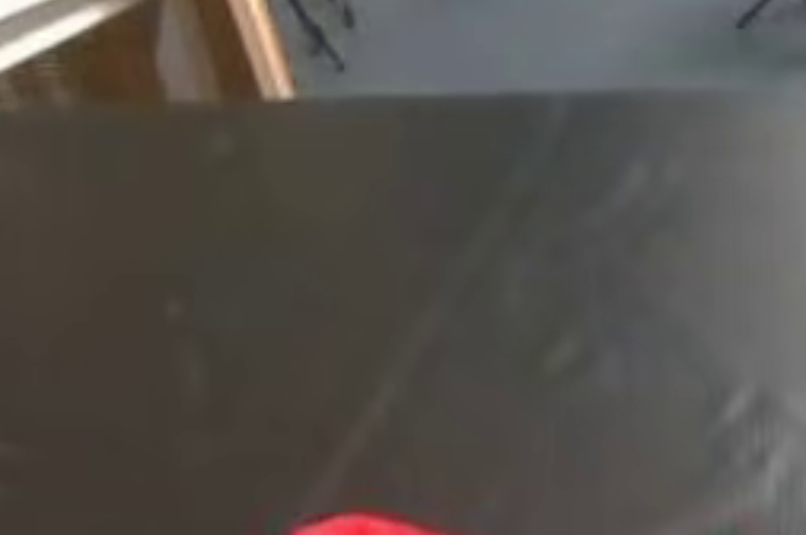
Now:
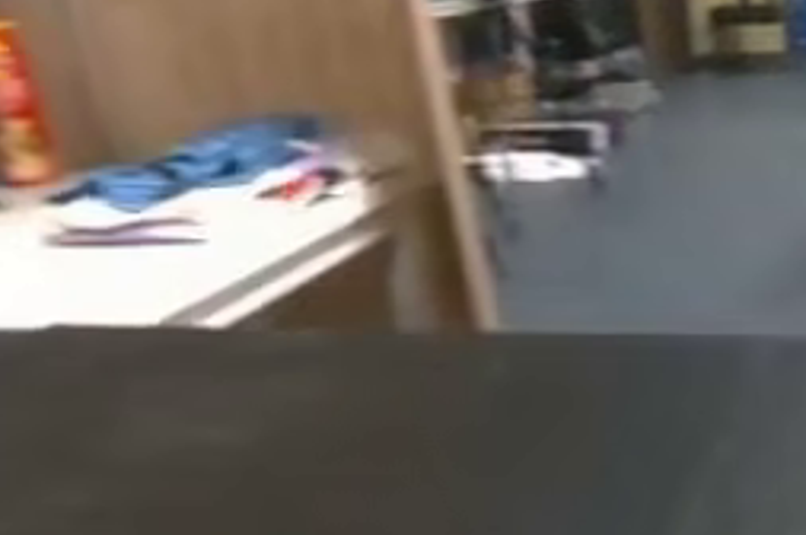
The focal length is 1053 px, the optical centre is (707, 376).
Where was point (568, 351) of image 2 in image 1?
[306, 119]
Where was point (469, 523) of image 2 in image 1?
[130, 344]
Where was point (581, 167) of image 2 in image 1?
out of view
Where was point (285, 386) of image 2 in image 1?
out of view
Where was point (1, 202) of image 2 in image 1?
out of view
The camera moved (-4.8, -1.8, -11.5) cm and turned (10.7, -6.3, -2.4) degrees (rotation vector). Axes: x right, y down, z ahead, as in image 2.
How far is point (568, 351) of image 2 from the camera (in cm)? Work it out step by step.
Match in image 1: (306, 119)
Lens distortion: small
Corrected for the turn = (306, 119) rotated by (-10.7, 6.3, 2.4) degrees = (449, 313)
Disparity in x = 449 - 568 = -119 px
Pixels from centre = 449 - 707 = -258 px
Depth = (focal length * move right - pixels from centre * move ahead) / disparity = (1053 * (-4.8) - (-258) * (-11.5)) / (-119) = (-5054.4 - 2967) / (-119) = -8021.4 / (-119) = 67.4 cm
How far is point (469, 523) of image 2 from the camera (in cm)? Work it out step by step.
Match in image 1: (130, 344)
Lens distortion: small
Corrected for the turn = (130, 344) rotated by (-10.7, 6.3, 2.4) degrees = (266, 518)
Disparity in x = 266 - 469 = -203 px
Pixels from centre = 266 - 707 = -441 px
Depth = (focal length * move right - pixels from centre * move ahead) / disparity = (1053 * (-4.8) - (-441) * (-11.5)) / (-203) = (-5054.4 - 5071.5) / (-203) = -10125.9 / (-203) = 49.9 cm
